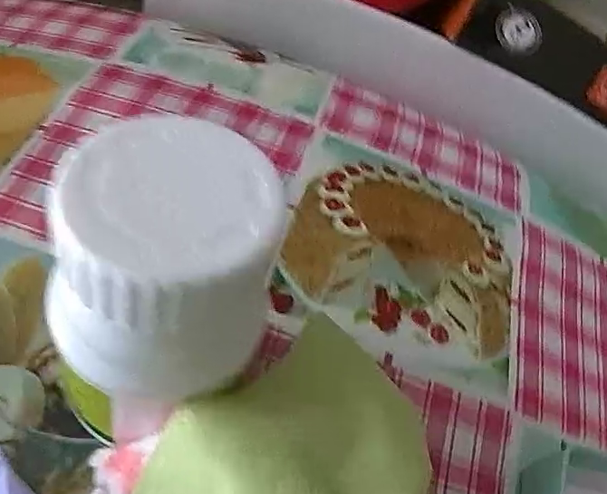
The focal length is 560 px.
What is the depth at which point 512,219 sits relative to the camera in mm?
295

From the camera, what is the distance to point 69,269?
104mm

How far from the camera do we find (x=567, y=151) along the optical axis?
0.366 m

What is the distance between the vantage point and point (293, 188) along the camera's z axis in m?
0.261

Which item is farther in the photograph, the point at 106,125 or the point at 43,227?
the point at 106,125

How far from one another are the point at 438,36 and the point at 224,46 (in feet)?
0.445

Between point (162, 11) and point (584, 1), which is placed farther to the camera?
point (584, 1)

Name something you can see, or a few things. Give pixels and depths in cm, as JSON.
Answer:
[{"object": "white-capped bottle", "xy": [166, 249], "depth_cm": 10.2}]

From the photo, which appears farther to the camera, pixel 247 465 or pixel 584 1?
pixel 584 1

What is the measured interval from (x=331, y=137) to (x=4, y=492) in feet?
0.746

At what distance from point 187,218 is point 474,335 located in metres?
0.170

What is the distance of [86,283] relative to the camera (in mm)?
102

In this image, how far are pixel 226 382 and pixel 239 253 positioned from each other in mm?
45

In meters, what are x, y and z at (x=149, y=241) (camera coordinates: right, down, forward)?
(-0.028, -0.002, 0.102)

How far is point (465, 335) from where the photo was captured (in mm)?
238

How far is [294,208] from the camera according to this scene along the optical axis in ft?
0.833

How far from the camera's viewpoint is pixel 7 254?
0.660ft

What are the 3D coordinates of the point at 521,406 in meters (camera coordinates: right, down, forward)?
(0.096, 0.066, 0.223)
